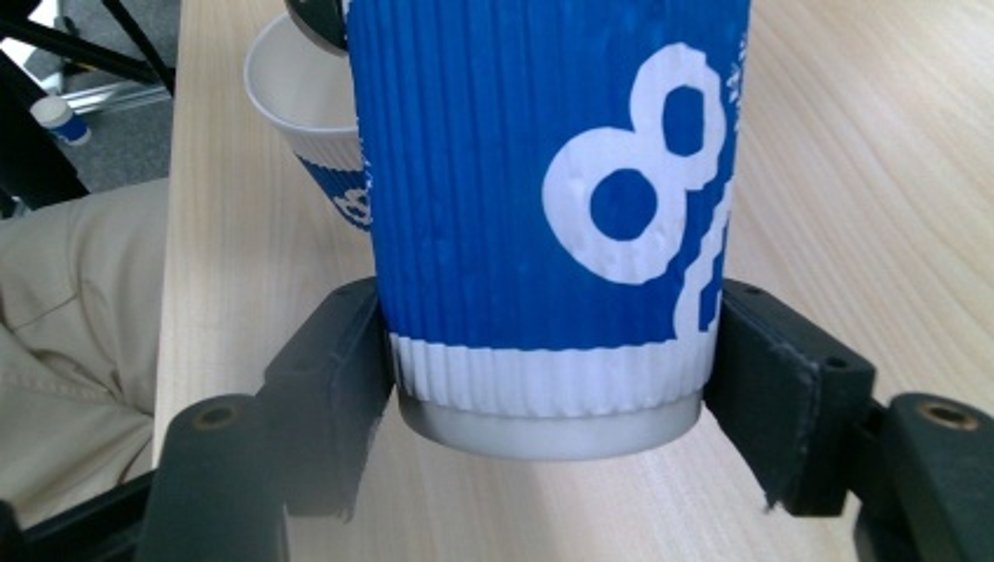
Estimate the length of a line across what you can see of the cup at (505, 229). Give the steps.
Real size ~ 5.2 cm
Opposite edges: (371, 229), (725, 229)
Apparent size = 725 - 371 = 354 px
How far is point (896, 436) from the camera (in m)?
0.061
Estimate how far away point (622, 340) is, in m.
0.070
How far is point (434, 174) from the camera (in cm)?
6.6
